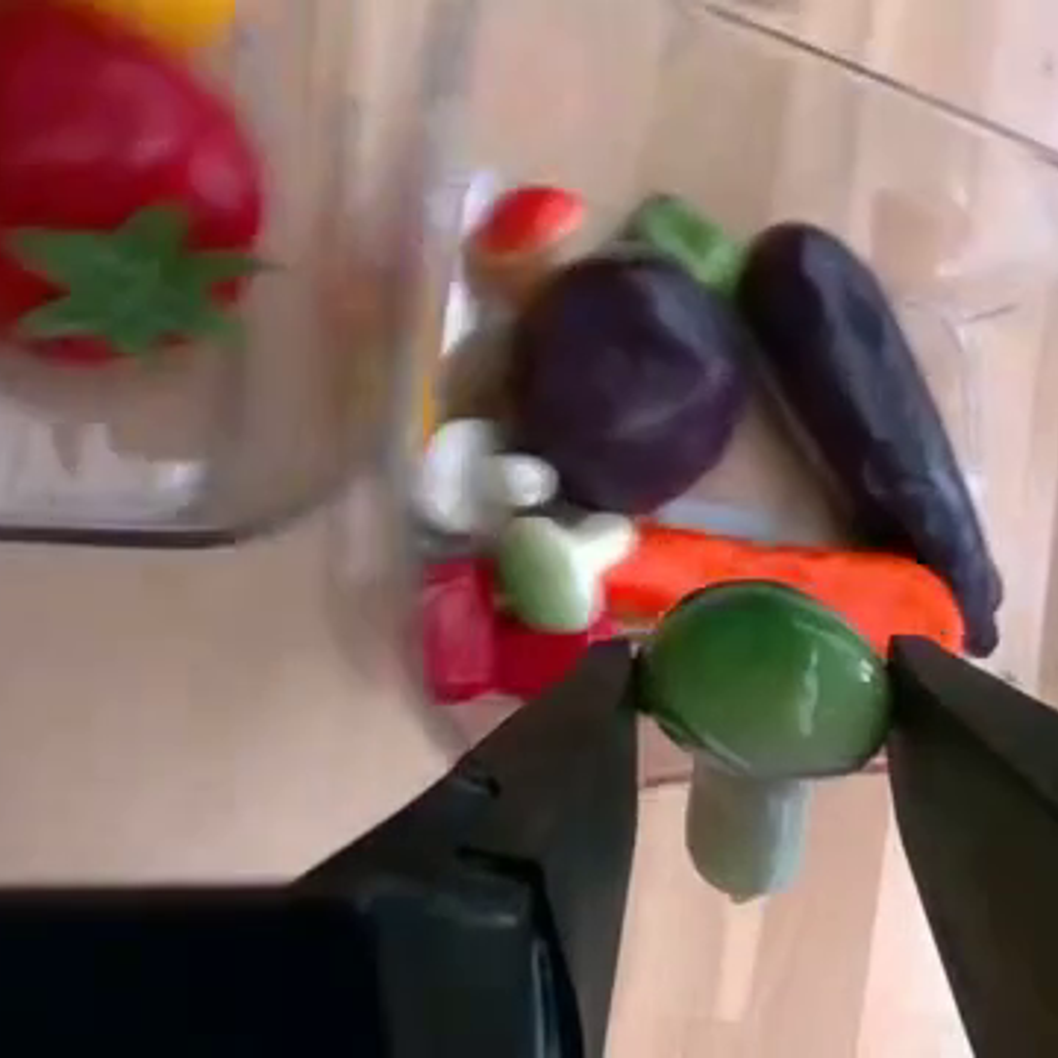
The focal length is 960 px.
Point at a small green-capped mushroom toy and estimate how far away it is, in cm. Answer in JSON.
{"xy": [759, 671], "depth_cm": 10.8}
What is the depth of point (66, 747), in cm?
21.3
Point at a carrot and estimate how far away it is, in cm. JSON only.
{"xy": [871, 586], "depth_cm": 29.3}
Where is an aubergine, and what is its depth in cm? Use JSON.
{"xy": [812, 298], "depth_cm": 28.3}
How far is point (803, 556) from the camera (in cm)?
28.9
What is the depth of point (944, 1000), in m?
0.339
